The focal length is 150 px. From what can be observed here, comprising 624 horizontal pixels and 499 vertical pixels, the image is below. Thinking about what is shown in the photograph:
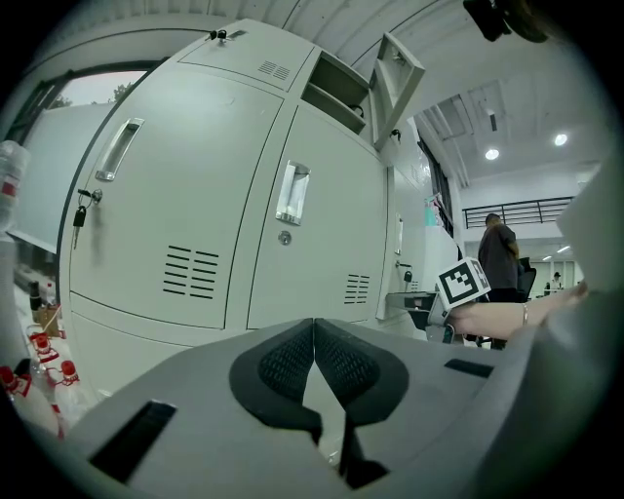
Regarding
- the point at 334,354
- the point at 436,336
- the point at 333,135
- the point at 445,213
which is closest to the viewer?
the point at 334,354

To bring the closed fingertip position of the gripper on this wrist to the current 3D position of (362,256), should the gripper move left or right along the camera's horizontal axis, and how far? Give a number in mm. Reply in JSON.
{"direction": "right", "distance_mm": 99}

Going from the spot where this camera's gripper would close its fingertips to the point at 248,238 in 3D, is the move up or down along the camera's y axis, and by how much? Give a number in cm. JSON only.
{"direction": "up", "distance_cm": 6.6}

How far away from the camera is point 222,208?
177mm

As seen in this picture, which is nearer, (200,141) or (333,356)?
(333,356)

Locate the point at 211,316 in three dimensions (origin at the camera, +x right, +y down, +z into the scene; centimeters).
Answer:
(-13.6, 9.3, 16.6)

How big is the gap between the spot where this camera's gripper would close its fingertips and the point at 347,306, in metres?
0.196

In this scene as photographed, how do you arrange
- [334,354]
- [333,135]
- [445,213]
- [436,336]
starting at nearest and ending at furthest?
[334,354]
[436,336]
[333,135]
[445,213]

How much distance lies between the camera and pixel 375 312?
33.2 cm

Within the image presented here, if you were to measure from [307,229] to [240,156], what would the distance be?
6.09 inches

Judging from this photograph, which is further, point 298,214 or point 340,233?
point 340,233

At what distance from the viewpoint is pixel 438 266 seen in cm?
47.5

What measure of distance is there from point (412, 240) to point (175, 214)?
1.942 ft

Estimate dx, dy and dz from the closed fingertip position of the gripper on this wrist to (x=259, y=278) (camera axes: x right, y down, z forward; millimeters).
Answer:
(-82, -9, 91)

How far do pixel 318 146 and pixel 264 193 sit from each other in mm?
151

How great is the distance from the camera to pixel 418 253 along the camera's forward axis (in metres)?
0.471

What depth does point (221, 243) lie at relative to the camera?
0.581 feet

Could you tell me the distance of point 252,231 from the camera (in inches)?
7.75

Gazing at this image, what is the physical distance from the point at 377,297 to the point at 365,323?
2.72 inches

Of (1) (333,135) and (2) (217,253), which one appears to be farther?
(1) (333,135)

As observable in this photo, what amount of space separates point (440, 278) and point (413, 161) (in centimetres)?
56.5

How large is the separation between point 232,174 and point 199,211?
0.226 ft

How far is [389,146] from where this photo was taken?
1.309ft

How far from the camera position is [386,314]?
341mm

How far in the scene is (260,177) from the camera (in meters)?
0.202

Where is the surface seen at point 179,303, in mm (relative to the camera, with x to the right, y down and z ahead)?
(-171, 73, 147)

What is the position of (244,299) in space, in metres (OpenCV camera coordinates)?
(-0.095, 0.073, 0.189)
